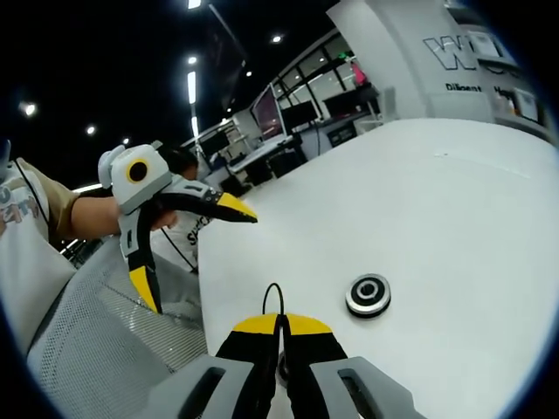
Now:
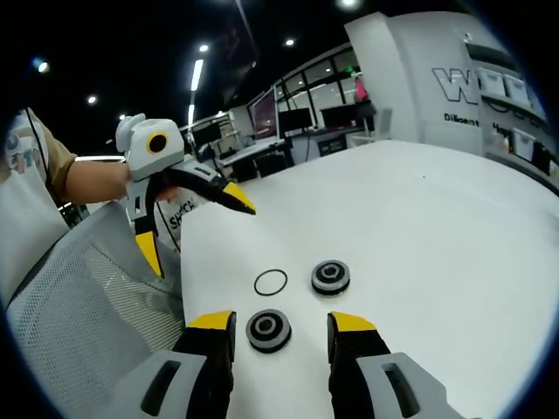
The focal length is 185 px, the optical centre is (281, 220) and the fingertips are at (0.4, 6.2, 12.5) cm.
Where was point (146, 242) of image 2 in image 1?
[139, 278]
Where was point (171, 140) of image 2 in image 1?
[152, 166]
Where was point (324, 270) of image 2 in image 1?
[360, 288]
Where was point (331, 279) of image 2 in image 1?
[369, 300]
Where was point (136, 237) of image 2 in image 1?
[130, 274]
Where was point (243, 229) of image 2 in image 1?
[256, 238]
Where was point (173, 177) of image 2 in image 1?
[165, 201]
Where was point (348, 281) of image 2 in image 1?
[388, 300]
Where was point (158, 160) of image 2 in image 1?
[144, 188]
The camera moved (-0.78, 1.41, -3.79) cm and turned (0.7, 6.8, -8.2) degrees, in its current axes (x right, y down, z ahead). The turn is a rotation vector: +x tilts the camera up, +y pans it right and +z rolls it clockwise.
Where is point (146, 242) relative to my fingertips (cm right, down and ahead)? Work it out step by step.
In image 1: (139, 278)
Lens distortion: too large to triangulate
Depth by eye ≈ 14.3 cm
Right of the camera ≈ -13.1 cm
Down from the camera ≈ 2.1 cm
From the fingertips = (right, down, depth) - fingertips = (-13.1, 2.1, 14.3) - (0.4, 6.2, 12.5) = (-13.5, -4.1, 1.8) cm
Would closing now pinch that exact spot? no
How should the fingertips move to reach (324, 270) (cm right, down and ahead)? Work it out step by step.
In image 1: (360, 288)
Lens distortion: too large to triangulate
Depth by eye ≈ 19.0 cm
Right of the camera ≈ 4.6 cm
Down from the camera ≈ 5.3 cm
From the fingertips = (right, down, depth) - fingertips = (4.6, 5.3, 19.0) - (0.4, 6.2, 12.5) = (4.2, -0.9, 6.5) cm
Would closing now pinch that exact spot? no
